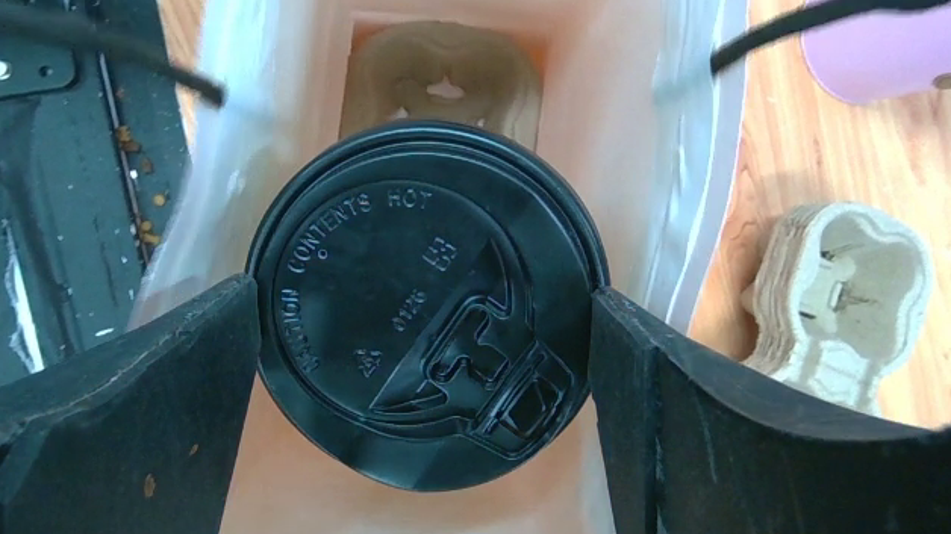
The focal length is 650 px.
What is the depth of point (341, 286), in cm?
14.5
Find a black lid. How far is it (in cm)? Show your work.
Position in the image: (420, 286)
Endpoints: (392, 486), (451, 123)
Apparent size = √((451 − 392)² + (486 − 123)²) = 368 px
Real size ≈ 8.3 cm
Depth = focal length × real size / apparent size = 650 × 8.3 / 368 = 14.7 cm
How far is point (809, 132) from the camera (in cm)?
49.4
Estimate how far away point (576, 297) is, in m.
0.140
